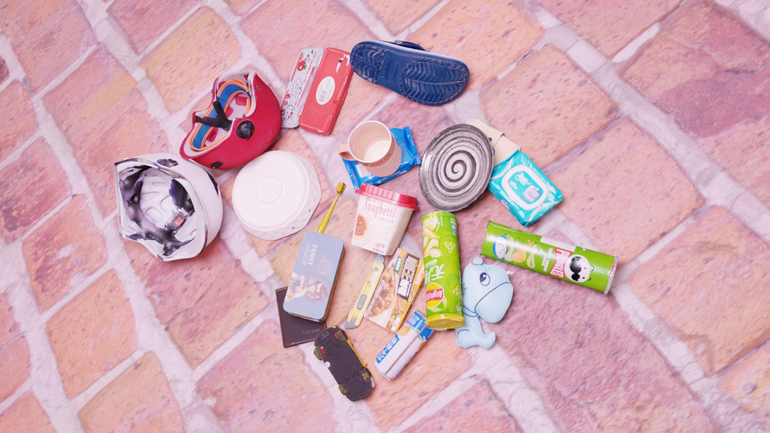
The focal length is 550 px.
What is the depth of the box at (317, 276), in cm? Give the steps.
Edge pixels: (324, 234), (302, 318)
Physical size ≈ 17.5 cm
Size in the image = √((324 − 302)² + (318 − 234)²) = 87 px
Distance from the camera = focal length × physical size ÷ size in the image = 550 × 17.5 ÷ 87 = 110.6 cm
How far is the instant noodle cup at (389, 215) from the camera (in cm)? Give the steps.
Edge pixels: (355, 190), (418, 209)
Physical size ≈ 12.9 cm
Size in the image = √((418 − 355)² + (209 − 190)²) = 66 px
Distance from the camera = focal length × physical size ÷ size in the image = 550 × 12.9 ÷ 66 = 107.5 cm
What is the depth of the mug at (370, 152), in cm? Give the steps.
Edge pixels: (349, 134), (401, 162)
Physical size ≈ 11.4 cm
Size in the image = √((401 − 349)² + (162 − 134)²) = 59 px
Distance from the camera = focal length × physical size ÷ size in the image = 550 × 11.4 ÷ 59 = 106.3 cm
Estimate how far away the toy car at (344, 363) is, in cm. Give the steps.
Edge pixels: (322, 331), (365, 398)
Physical size ≈ 15.6 cm
Size in the image = √((365 − 322)² + (398 − 331)²) = 80 px
Distance from the camera = focal length × physical size ÷ size in the image = 550 × 15.6 ÷ 80 = 107.2 cm
